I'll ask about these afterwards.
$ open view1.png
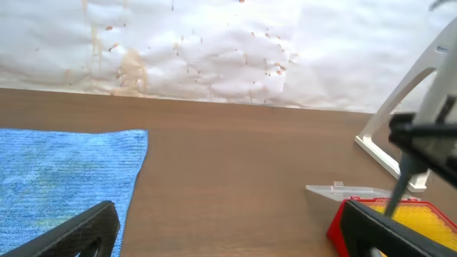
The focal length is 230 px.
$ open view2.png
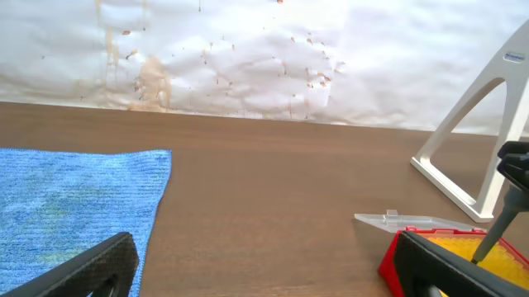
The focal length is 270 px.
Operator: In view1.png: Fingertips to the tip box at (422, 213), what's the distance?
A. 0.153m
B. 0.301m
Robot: B.
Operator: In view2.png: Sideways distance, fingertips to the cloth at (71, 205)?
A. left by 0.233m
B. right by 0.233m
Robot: A.
